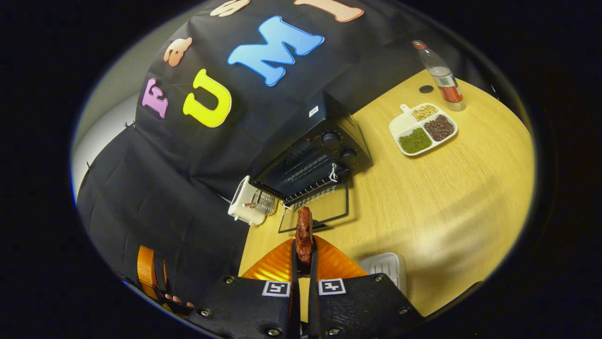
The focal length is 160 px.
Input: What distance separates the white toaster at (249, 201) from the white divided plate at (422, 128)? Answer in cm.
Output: 67.7 centimeters
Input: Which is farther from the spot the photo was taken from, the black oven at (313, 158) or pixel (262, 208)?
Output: pixel (262, 208)
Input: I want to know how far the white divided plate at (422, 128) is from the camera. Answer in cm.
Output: 27.0 centimeters
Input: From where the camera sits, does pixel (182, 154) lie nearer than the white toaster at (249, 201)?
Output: no
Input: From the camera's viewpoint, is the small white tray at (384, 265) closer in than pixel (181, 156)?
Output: yes
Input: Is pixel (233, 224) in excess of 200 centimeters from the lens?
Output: no
